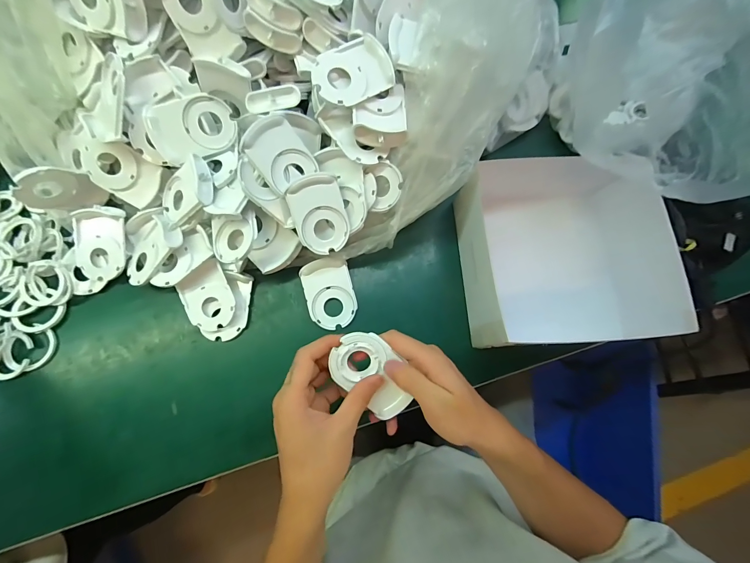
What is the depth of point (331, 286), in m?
0.384
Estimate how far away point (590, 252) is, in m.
0.330
